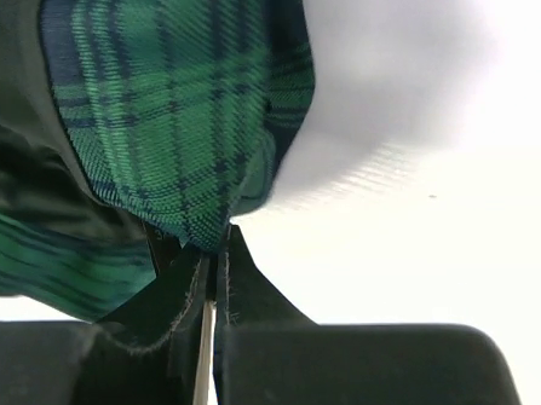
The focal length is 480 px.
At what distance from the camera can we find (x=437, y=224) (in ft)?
0.667

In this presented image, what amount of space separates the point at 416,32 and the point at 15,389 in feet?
0.594

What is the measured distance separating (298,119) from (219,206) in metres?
0.083

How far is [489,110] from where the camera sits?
178 mm

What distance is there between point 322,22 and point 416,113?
0.053 m

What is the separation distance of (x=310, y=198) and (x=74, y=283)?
0.504 feet

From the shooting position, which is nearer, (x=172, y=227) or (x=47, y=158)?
(x=172, y=227)

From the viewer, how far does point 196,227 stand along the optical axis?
13.7 centimetres

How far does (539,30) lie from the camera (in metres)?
0.162

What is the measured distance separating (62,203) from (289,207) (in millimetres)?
128

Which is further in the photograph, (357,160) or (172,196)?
(357,160)

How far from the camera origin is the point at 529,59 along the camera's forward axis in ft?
0.547

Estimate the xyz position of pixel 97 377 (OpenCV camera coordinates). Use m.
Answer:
(-0.013, 0.013, 0.035)

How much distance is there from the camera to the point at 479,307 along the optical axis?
0.209 m

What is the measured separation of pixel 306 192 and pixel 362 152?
0.111ft

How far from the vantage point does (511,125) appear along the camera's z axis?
17.7cm

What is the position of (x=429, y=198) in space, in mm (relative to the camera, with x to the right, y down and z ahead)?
(65, -2, 201)

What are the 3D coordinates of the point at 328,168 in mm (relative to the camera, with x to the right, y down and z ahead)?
(26, -15, 216)

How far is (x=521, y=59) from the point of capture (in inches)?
6.61

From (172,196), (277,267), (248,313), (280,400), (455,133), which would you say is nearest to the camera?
(280,400)

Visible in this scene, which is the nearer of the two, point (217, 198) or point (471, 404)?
point (471, 404)

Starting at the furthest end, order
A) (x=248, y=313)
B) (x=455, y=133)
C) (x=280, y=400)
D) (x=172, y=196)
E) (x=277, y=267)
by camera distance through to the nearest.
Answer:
(x=277, y=267)
(x=455, y=133)
(x=172, y=196)
(x=248, y=313)
(x=280, y=400)

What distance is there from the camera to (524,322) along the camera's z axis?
202 mm
